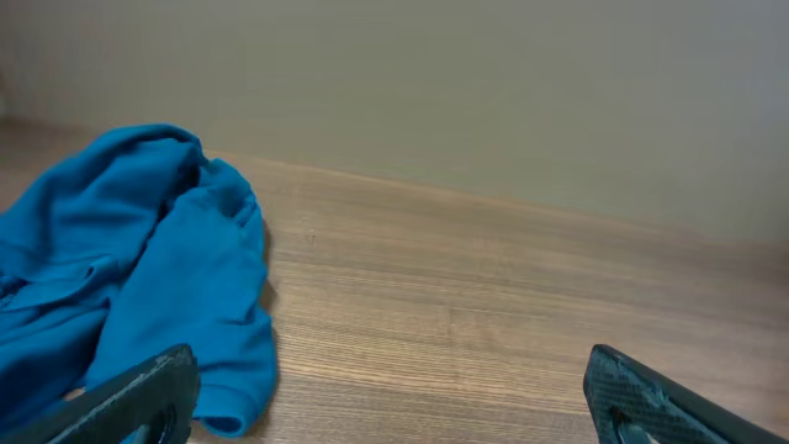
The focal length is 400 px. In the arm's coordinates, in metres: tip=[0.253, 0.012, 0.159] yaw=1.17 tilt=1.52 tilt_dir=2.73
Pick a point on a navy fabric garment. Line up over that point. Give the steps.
Navy fabric garment: at (132, 267)
Spot straight below the gripper: below the image
Gap right in the image ≈ -0.174 m
Gap up in the image ≈ 0.177 m
Image right, in the arm's axes = (cos(yaw), sin(yaw)) = (cos(1.17), sin(1.17)) = (0.390, 0.921)
Image up, in the arm's axes = (-sin(yaw), cos(yaw)) = (-0.921, 0.390)
Move = gap right * image right + gap up * image up = -0.174 * (0.390, 0.921) + 0.177 * (-0.921, 0.390) = (-0.231, -0.091) m
New position = tip + move = (0.253, 0.012) + (-0.231, -0.091) = (0.022, -0.079) m
Length of the move = sqrt((-0.231)^2 + (-0.091)^2) = 0.248 m
Lined up already (within 0.02 m)? 0.248 >= 0.02, so no
